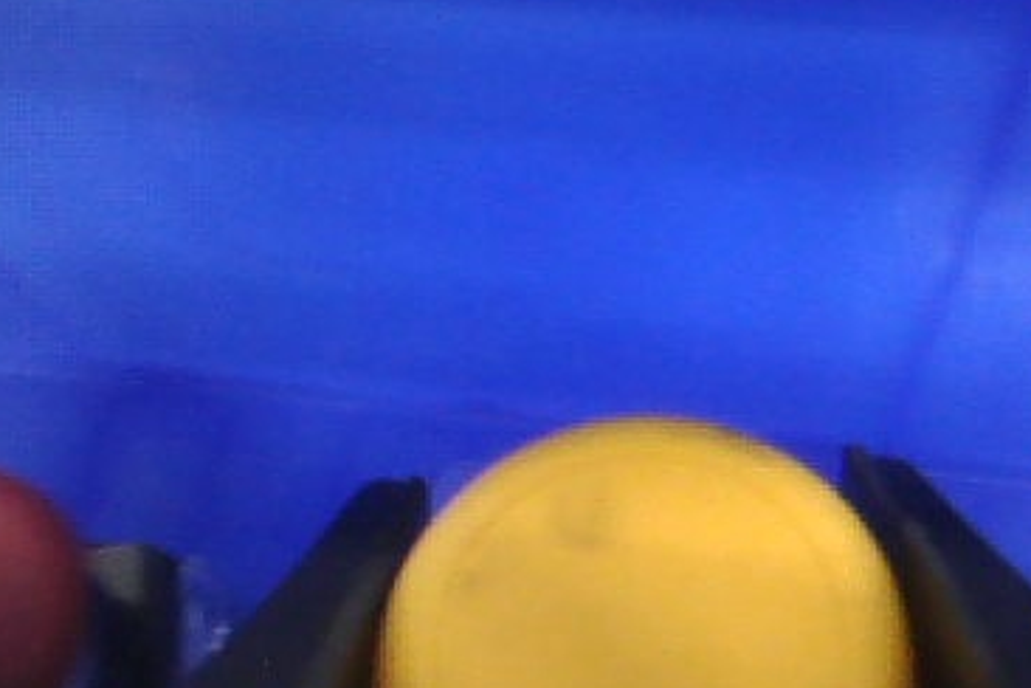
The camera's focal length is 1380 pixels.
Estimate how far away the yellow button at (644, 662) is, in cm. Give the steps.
Actual size: about 3.5 cm
Edge pixels: (378, 662), (914, 662)
Size in the image = 914 - 378 = 536 px
Depth = focal length * actual size / size in the image = 1380 * 3.5 / 536 = 9.0 cm
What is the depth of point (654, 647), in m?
0.091
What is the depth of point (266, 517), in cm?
23.8
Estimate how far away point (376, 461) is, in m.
0.242
